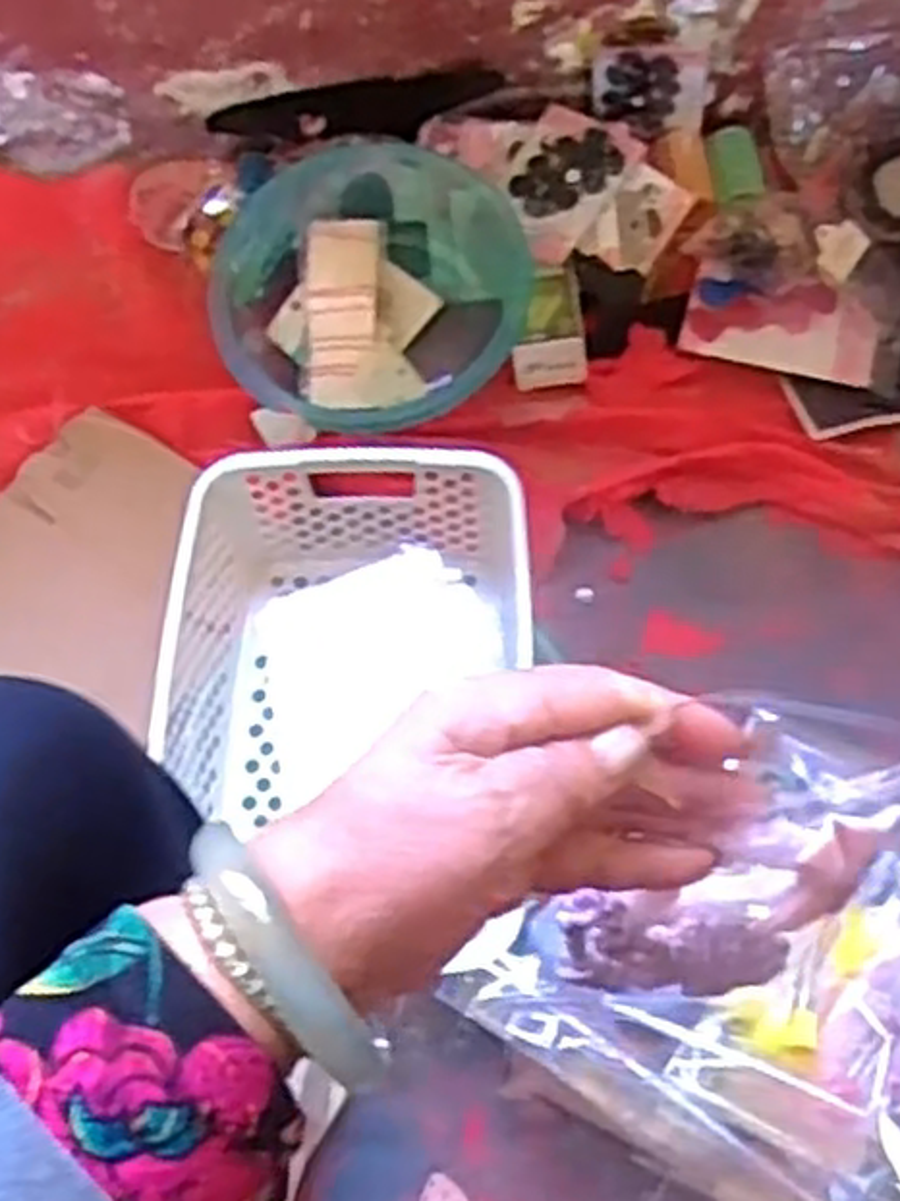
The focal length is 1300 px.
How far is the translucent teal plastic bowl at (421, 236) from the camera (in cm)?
95.0
